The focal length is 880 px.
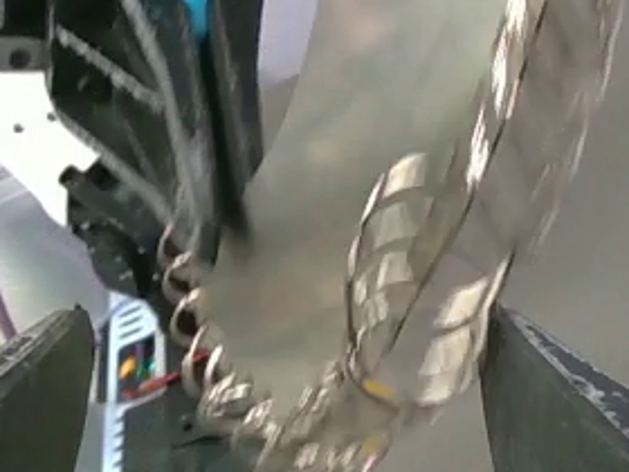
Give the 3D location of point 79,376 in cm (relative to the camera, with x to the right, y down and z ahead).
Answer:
(-3.7, 2.2, 13.9)

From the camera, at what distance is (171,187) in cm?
20.2

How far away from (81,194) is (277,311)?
0.318 metres

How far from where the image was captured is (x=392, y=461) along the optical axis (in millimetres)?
471

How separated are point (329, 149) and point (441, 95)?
3.4cm

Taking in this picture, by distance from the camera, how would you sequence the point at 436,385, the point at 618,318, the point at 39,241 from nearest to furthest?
the point at 436,385 → the point at 618,318 → the point at 39,241

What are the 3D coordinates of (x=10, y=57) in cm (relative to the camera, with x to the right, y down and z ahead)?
(-8.3, -4.9, 23.8)

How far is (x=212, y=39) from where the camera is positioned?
197mm

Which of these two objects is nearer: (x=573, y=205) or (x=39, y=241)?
(x=573, y=205)

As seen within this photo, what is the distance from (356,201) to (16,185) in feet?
2.427

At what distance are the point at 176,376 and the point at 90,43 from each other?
1.197 feet

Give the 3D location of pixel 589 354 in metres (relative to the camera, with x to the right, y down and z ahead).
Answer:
(0.145, 0.062, 0.467)

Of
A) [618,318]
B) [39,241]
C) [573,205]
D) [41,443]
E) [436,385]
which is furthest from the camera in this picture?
[39,241]

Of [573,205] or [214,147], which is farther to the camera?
[573,205]

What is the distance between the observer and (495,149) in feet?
0.401

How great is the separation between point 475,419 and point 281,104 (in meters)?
0.366

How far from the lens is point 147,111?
0.211 meters

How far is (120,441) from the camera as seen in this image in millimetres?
554

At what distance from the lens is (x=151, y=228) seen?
483 mm

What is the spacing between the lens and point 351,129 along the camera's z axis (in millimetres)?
153

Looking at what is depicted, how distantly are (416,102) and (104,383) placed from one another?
0.506 meters

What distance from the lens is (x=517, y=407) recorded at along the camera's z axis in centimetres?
12.7
